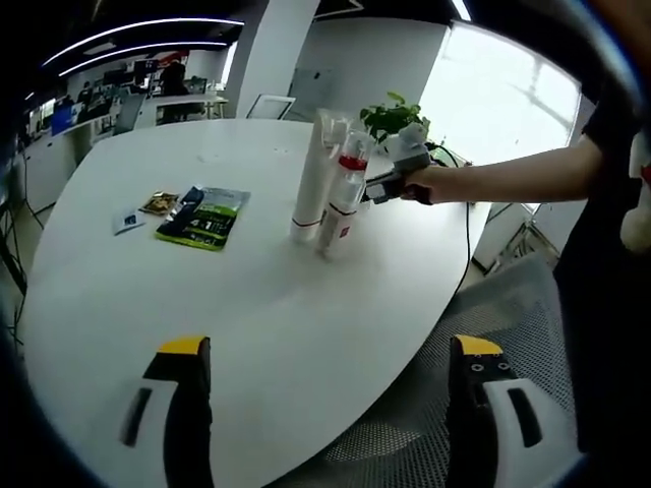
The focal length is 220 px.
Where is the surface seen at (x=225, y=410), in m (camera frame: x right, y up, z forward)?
(-0.088, -0.141, 0.124)

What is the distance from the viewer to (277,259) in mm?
278

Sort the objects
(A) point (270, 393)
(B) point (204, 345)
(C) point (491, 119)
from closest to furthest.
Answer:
(B) point (204, 345) → (A) point (270, 393) → (C) point (491, 119)

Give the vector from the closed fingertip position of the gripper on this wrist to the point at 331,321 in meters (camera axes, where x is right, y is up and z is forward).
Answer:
(0.004, -0.038, 0.106)

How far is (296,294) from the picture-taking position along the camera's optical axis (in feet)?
0.804

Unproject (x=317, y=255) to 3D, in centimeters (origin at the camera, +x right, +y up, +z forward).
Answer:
(-1.7, -1.8, 30.7)

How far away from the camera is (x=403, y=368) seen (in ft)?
0.662

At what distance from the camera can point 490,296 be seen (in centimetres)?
26.0

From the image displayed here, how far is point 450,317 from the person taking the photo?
29.7cm

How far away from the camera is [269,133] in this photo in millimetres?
778

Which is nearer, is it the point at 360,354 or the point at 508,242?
the point at 360,354

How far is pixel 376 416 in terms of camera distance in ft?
0.530

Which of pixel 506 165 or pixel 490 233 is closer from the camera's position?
pixel 506 165

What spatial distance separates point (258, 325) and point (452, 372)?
181 millimetres

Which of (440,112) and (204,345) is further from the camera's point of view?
(440,112)

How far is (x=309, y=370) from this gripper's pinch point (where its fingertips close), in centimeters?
9.1

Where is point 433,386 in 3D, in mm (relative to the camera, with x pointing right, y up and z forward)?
(120, -166, 185)

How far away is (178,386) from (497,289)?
378 millimetres

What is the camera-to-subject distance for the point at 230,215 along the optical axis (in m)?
0.315

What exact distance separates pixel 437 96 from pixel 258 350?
2808mm

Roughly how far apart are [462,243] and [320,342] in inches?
18.82

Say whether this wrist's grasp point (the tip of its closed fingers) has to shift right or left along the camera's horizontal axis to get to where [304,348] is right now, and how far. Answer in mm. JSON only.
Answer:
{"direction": "left", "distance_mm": 23}

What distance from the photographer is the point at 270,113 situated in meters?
1.182

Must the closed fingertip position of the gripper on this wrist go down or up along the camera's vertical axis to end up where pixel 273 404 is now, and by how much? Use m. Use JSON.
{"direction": "down", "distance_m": 0.089}

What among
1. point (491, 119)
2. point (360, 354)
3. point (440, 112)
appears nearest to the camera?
point (360, 354)

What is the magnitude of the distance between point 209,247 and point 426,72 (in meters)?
2.870

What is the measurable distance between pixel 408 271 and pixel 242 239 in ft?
0.866
